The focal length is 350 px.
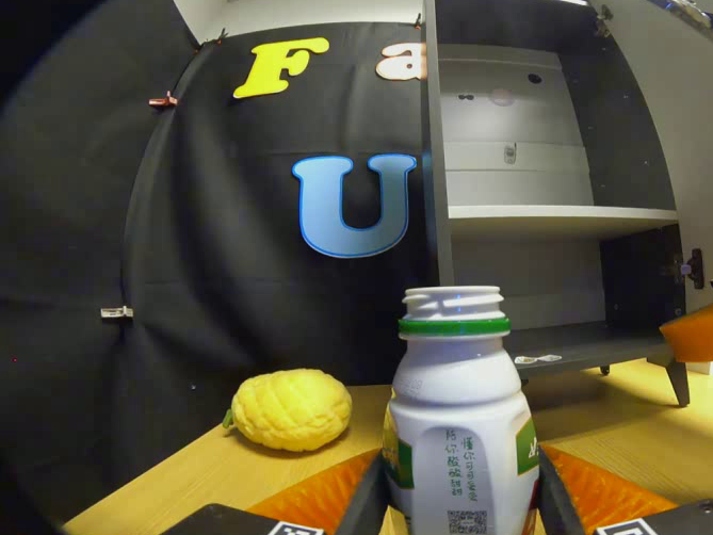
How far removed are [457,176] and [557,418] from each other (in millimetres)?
555

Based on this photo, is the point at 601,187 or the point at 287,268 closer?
the point at 601,187

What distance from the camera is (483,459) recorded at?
0.279 feet

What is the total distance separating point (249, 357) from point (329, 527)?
32.35 inches

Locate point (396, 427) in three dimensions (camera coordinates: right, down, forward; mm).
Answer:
(10, 60, 102)

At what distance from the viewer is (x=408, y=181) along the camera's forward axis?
844mm

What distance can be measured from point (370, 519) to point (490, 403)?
0.218 feet

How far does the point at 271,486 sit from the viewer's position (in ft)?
1.10

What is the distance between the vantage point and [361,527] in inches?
3.20

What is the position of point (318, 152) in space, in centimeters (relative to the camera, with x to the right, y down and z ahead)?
(-11.9, -34.6, 87.6)

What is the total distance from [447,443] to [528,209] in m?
0.35

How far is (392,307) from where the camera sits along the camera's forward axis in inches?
31.92

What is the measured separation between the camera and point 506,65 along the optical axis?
0.67 m

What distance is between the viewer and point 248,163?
88.9 centimetres

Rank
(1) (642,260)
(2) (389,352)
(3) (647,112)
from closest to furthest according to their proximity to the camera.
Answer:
1. (3) (647,112)
2. (1) (642,260)
3. (2) (389,352)

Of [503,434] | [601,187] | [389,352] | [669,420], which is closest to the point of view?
[503,434]

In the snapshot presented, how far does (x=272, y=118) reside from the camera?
0.91 meters

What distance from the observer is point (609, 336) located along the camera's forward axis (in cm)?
42.5

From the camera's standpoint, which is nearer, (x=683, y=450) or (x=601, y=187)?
(x=683, y=450)

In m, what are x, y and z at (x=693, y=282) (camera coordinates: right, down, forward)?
(0.452, 0.015, 0.296)

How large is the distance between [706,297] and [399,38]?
4.045 ft

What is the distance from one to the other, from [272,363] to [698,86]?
1051 mm

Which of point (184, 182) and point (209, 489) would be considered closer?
point (209, 489)
